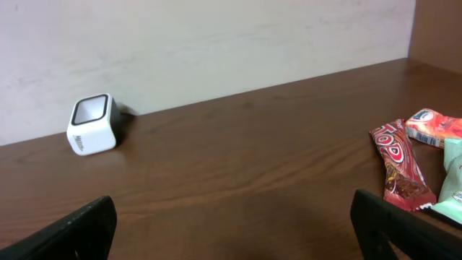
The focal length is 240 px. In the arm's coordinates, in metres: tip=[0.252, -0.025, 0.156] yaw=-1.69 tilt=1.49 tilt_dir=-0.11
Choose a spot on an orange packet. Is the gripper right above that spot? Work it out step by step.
Orange packet: at (433, 126)
Where the gripper would land: below the image
Gap right in the image ≈ 0.268 m
Gap up in the image ≈ 0.224 m
Image right, in the arm's axes = (cos(yaw), sin(yaw)) = (cos(-1.69), sin(-1.69)) = (-0.119, -0.993)
Image up, in the arm's axes = (-sin(yaw), cos(yaw)) = (0.993, -0.119)
Move = gap right * image right + gap up * image up = 0.268 * (-0.119, -0.993) + 0.224 * (0.993, -0.119) = (0.191, -0.293) m
Target = tip + move = (0.252, -0.025) + (0.191, -0.293) = (0.443, -0.318) m
Distance to move = sqrt(0.191^2 + (-0.293)^2) = 0.350 m
Lined up (within 0.02 m)? 0.350 >= 0.02, so no
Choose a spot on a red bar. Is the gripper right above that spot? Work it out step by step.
Red bar: at (399, 166)
Where the gripper would land: below the image
Gap right in the image ≈ 0.183 m
Gap up in the image ≈ 0.158 m
Image right, in the arm's axes = (cos(yaw), sin(yaw)) = (cos(-1.69), sin(-1.69)) = (-0.119, -0.993)
Image up, in the arm's axes = (-sin(yaw), cos(yaw)) = (0.993, -0.119)
Move = gap right * image right + gap up * image up = 0.183 * (-0.119, -0.993) + 0.158 * (0.993, -0.119) = (0.135, -0.201) m
Target = tip + move = (0.252, -0.025) + (0.135, -0.201) = (0.387, -0.226) m
Distance to move = sqrt(0.135^2 + (-0.201)^2) = 0.242 m
Lined up (within 0.02 m)? 0.242 >= 0.02, so no
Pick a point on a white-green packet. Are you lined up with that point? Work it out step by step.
White-green packet: at (455, 180)
Where the gripper would land: below the image
Gap right in the image ≈ 0.211 m
Gap up in the image ≈ 0.118 m
Image right, in the arm's axes = (cos(yaw), sin(yaw)) = (cos(-1.69), sin(-1.69)) = (-0.119, -0.993)
Image up, in the arm's axes = (-sin(yaw), cos(yaw)) = (0.993, -0.119)
Move = gap right * image right + gap up * image up = 0.211 * (-0.119, -0.993) + 0.118 * (0.993, -0.119) = (0.092, -0.224) m
Target = tip + move = (0.252, -0.025) + (0.092, -0.224) = (0.344, -0.249) m
Distance to move = sqrt(0.092^2 + (-0.224)^2) = 0.242 m
Lined up (within 0.02 m)? 0.242 >= 0.02, so no
